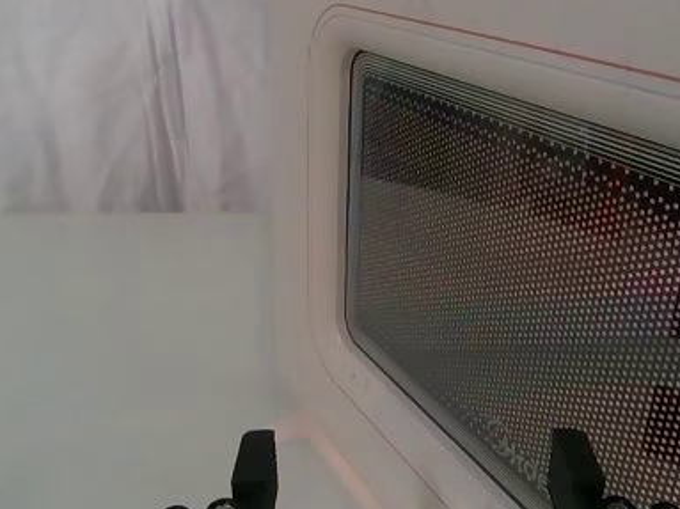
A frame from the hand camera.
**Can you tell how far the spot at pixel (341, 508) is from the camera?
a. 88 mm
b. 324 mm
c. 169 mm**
b.

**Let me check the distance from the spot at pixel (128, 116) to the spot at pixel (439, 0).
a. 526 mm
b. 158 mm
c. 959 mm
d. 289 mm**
a.

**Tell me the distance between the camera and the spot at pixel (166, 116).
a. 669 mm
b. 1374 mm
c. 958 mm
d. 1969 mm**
a.

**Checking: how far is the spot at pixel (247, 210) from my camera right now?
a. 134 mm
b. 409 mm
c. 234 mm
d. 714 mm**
d.

